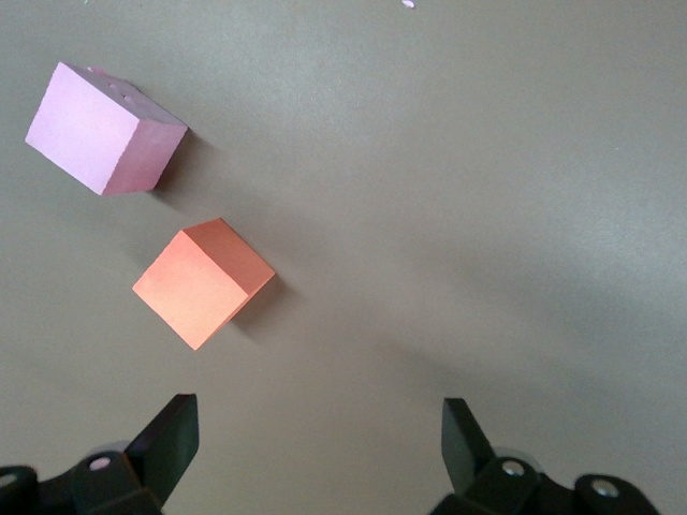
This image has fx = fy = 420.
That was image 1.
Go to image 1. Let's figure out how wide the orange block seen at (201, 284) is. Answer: 8.0 centimeters
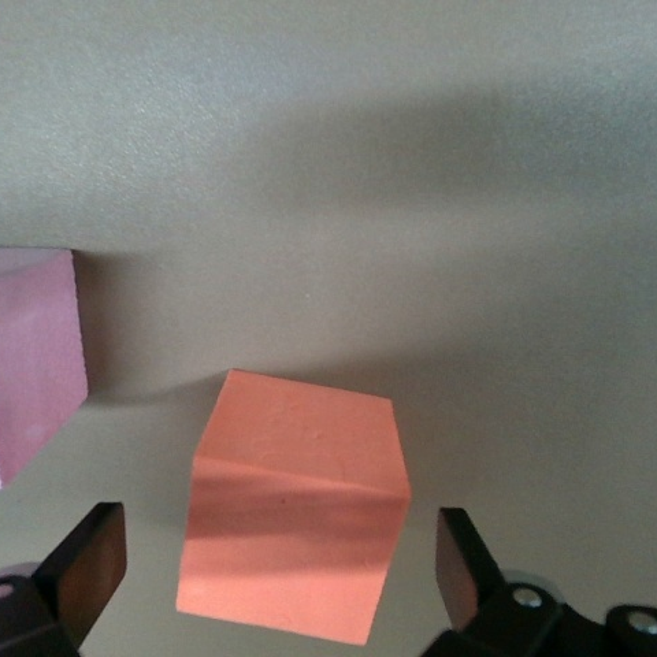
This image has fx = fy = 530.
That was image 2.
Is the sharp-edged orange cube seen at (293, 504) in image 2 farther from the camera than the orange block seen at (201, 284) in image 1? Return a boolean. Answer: False
